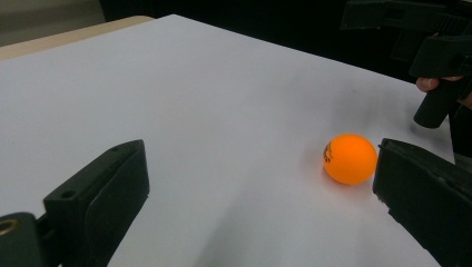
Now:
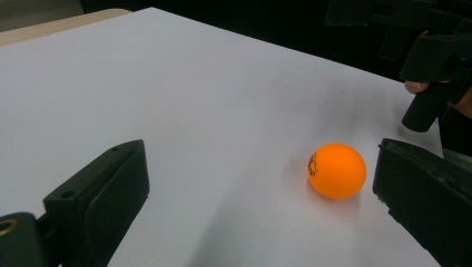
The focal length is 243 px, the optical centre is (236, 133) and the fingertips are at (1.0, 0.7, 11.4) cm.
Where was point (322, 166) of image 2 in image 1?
[337, 154]
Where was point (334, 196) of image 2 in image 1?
[347, 181]
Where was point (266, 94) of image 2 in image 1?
[282, 93]
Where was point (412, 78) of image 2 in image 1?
[421, 74]
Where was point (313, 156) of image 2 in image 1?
[328, 145]
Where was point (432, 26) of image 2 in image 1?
[442, 28]
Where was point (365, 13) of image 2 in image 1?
[378, 18]
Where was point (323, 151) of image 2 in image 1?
[338, 141]
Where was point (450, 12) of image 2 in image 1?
[458, 16]
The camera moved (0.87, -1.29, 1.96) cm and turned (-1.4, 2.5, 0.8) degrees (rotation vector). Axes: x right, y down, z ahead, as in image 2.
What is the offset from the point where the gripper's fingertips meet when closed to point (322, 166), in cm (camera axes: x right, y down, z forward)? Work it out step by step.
Same point in image 1: (337, 154)
Lens distortion: small
Without the rotation = (337, 154) rotated by (1.4, -2.5, -0.8) degrees = (325, 146)
Parallax in y = 146 - 166 = -20 px
Pixels from centre = 146 - 133 = 13 px
Depth = (focal length * move down - pixels from centre * move ahead) / parallax = (243 * (-1.29) - 13 * 1.96) / (-20) = (-313.47 - 25.48) / (-20) = -338.95 / (-20) = 16.9 cm
Right of the camera = (x - centre x) * depth / focal length = (322 - 236) * 16.9 / 243 = 6.0 cm
Down from the camera = (y - centre y) * depth / focal length = (166 - 133) * 16.9 / 243 = 2.3 cm
Offset = (right, down, depth) - fingertips = (6.0, 2.3, 16.9) - (1.0, 0.7, 11.4) = (5.0, 1.6, 5.5) cm
Between the fingers? no
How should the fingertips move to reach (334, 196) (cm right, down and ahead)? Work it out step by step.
Same point in image 1: (347, 181)
Lens distortion: small
Without the rotation = (347, 181) rotated by (1.4, -2.5, -0.8) degrees = (335, 173)
Parallax in y = 173 - 196 = -23 px
Pixels from centre = 173 - 133 = 40 px
Depth = (focal length * move down - pixels from centre * move ahead) / parallax = (243 * (-1.29) - 40 * 1.96) / (-23) = (-313.47 - 78.4) / (-23) = -391.87 / (-23) = 17.0 cm
Right of the camera = (x - centre x) * depth / focal length = (334 - 236) * 17.0 / 243 = 6.9 cm
Down from the camera = (y - centre y) * depth / focal length = (196 - 133) * 17.0 / 243 = 4.4 cm
Offset = (right, down, depth) - fingertips = (6.9, 4.4, 17.0) - (1.0, 0.7, 11.4) = (5.9, 3.7, 5.6) cm
Between the fingers? no
